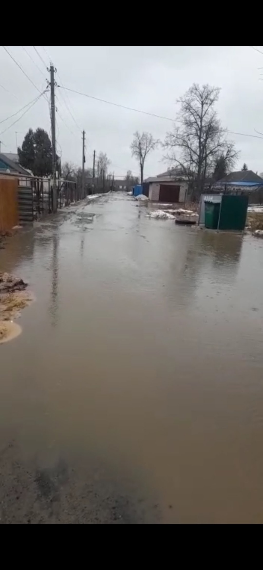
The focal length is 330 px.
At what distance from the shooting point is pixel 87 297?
5.84 meters

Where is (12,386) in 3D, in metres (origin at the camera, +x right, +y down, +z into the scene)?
(-1.15, 0.98, 3.23)

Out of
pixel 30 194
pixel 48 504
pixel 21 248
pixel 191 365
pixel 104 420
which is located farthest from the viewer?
pixel 30 194

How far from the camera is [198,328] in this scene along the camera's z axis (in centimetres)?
484

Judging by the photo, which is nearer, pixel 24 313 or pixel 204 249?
pixel 24 313

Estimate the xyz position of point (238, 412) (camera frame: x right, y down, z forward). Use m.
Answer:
(0.98, 1.16, 3.06)

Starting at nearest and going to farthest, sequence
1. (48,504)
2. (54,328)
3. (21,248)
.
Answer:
1. (48,504)
2. (54,328)
3. (21,248)

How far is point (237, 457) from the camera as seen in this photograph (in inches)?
99.6

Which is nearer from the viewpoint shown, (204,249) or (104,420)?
(104,420)

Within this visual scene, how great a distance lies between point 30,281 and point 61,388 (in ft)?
12.5

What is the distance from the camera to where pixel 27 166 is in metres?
51.8

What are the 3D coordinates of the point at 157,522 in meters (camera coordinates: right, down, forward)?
(0.16, 1.41, 1.98)

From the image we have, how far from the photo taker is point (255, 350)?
428cm

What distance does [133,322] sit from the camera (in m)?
4.90

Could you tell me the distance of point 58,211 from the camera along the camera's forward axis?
2291 centimetres

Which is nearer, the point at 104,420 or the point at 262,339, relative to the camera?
the point at 104,420

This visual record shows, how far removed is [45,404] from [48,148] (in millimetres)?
53688

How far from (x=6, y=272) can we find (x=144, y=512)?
613 cm

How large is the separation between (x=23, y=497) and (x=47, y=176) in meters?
48.5

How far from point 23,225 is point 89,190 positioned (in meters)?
51.4

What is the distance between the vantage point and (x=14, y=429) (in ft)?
8.69

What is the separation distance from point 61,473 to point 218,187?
48.7 metres

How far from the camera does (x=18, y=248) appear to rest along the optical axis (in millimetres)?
10078
